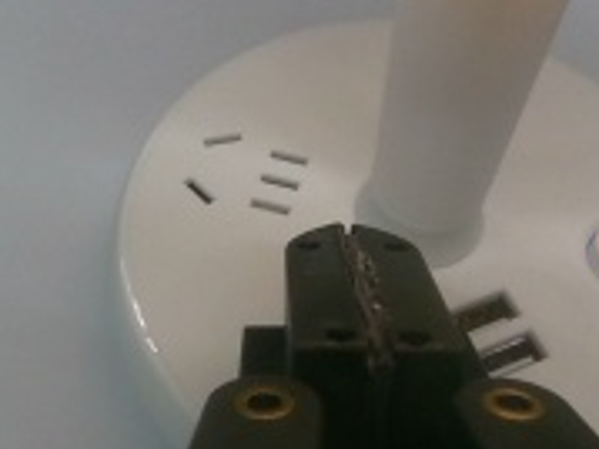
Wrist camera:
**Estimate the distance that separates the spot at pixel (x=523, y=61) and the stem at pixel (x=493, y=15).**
As the crow flies, the spot at pixel (x=523, y=61) to the stem at pixel (x=493, y=15) is 1.3 cm.

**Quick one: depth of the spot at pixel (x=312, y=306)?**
From the lens, the spot at pixel (x=312, y=306) is about 8.6 cm away.

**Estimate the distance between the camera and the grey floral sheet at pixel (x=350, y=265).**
I can't tell, because I don't see any grey floral sheet.

